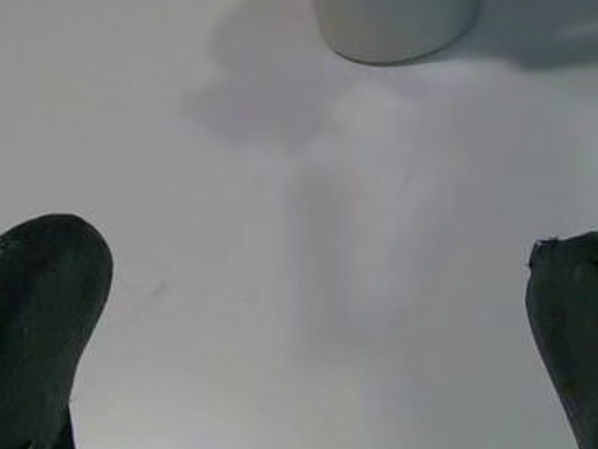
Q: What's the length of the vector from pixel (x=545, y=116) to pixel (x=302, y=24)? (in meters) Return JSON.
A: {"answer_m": 0.134}
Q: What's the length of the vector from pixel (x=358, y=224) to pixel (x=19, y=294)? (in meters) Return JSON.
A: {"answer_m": 0.183}
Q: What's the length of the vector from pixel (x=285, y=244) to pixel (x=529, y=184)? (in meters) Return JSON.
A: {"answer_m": 0.088}
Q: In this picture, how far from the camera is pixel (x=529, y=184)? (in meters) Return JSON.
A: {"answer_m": 0.240}
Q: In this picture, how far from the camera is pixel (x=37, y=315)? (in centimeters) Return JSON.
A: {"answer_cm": 7.3}
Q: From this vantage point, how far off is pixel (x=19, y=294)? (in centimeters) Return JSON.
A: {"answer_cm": 7.1}
